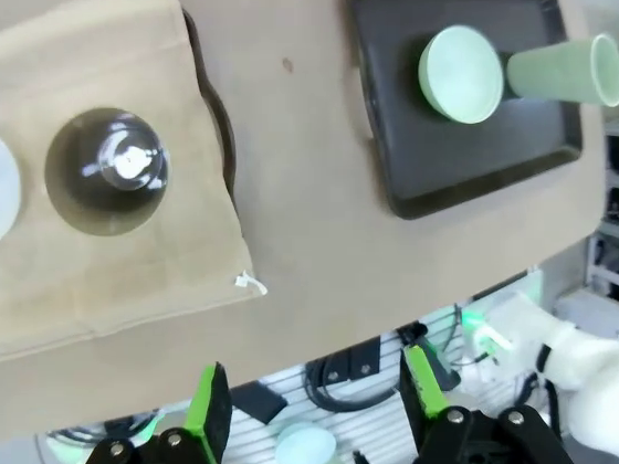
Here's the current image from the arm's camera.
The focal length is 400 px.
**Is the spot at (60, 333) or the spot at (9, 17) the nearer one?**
The spot at (9, 17)

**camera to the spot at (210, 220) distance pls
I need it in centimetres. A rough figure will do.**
41 centimeters

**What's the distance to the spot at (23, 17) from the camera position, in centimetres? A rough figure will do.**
28 centimeters

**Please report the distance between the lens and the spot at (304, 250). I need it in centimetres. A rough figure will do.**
49 centimeters

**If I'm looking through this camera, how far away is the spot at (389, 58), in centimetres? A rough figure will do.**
44 centimeters

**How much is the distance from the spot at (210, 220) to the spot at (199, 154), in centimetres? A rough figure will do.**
7 centimeters

